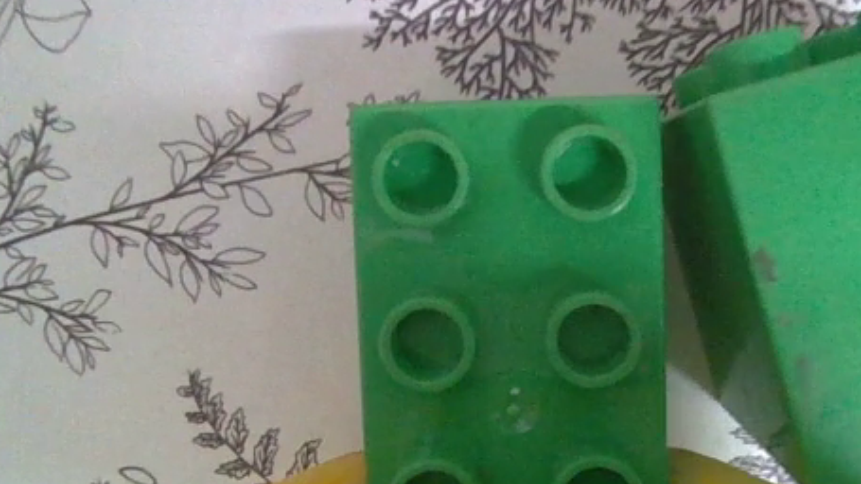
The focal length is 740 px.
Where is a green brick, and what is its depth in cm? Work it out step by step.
Location: (511, 229)
Edge pixels: (362, 393), (663, 385)
Apparent size = sqrt((663 - 362)^2 + (393 - 385)^2) = 301 px
Physical size ≈ 2.9 cm
Depth = focal length * physical size / apparent size = 740 * 2.9 / 301 = 7.1 cm
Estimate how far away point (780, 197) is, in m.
0.065
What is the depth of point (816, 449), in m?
0.066
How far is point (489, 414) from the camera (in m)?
0.071
